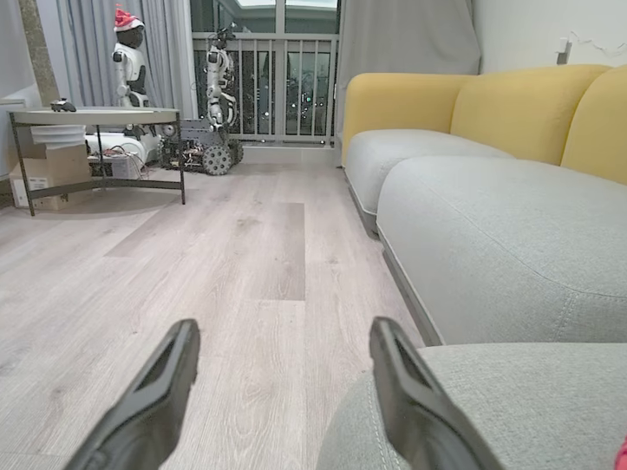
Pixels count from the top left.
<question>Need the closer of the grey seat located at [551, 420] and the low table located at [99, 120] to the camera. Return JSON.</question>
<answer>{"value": "grey seat"}</answer>
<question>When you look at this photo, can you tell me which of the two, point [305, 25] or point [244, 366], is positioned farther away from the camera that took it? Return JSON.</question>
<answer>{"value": "point [305, 25]"}</answer>
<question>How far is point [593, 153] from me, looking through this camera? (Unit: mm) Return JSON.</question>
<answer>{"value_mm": 1353}</answer>
